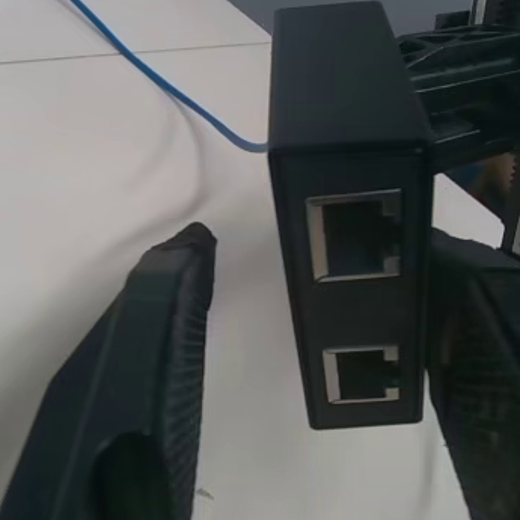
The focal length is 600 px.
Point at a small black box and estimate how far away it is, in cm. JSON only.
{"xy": [347, 204], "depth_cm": 8.0}
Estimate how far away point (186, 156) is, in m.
0.353
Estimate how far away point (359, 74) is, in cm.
9.2
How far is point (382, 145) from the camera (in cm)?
7.7
